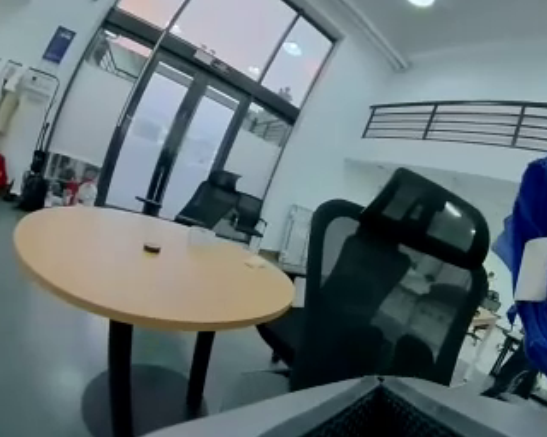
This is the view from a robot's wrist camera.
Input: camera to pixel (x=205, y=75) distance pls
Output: about 403 centimeters
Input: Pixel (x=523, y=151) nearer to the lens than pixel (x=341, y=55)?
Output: yes
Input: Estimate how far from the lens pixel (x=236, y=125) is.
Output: about 438 centimeters
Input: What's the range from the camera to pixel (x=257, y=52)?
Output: about 415 centimeters
